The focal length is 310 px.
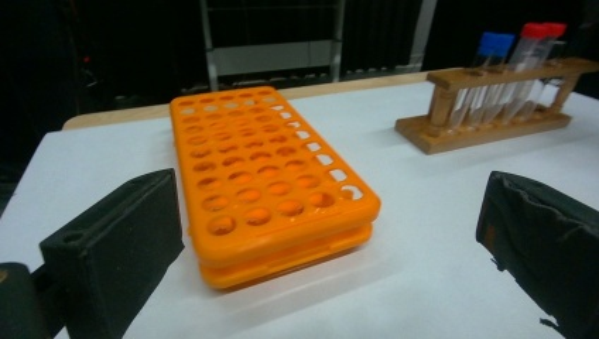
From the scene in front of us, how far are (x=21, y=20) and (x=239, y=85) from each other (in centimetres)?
129.0

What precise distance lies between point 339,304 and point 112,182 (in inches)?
9.59

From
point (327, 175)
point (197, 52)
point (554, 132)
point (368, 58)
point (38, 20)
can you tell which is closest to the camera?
point (327, 175)

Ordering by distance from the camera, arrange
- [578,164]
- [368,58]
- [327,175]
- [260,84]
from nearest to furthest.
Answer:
[327,175] < [578,164] < [260,84] < [368,58]

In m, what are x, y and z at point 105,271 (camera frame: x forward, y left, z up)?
(0.060, 0.038, -0.020)

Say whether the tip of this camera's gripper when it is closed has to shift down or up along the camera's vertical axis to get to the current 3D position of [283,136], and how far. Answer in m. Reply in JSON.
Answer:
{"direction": "up", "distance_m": 0.039}

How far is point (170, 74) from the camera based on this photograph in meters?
1.59

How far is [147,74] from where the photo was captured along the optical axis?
167.3 centimetres

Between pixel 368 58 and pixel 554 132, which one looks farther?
pixel 368 58

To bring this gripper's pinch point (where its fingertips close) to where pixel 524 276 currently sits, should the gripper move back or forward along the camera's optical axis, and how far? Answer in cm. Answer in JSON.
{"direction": "back", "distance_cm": 4.0}

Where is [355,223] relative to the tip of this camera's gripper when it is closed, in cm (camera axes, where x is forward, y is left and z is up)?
(9.1, -2.8, -2.8)

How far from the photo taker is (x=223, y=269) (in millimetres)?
188

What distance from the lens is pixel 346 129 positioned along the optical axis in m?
0.40

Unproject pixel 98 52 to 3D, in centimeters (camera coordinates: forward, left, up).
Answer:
(173.8, 115.1, 67.1)

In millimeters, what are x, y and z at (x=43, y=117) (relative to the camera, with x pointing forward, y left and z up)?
(1168, 985, 201)

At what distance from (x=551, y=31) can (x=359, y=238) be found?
12.60 inches

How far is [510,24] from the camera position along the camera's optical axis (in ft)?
3.62

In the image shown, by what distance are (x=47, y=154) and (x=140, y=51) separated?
1503mm

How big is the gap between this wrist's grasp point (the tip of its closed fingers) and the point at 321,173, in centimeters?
12.2

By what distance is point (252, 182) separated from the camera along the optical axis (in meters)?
0.23

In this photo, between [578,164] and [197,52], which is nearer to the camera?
[578,164]

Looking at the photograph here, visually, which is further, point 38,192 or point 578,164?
point 578,164

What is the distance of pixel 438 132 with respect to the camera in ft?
1.16

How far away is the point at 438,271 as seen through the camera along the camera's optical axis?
22.1cm

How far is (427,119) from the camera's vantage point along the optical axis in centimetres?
39.4

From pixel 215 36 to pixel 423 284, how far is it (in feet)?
6.37

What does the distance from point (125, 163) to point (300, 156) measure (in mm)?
200
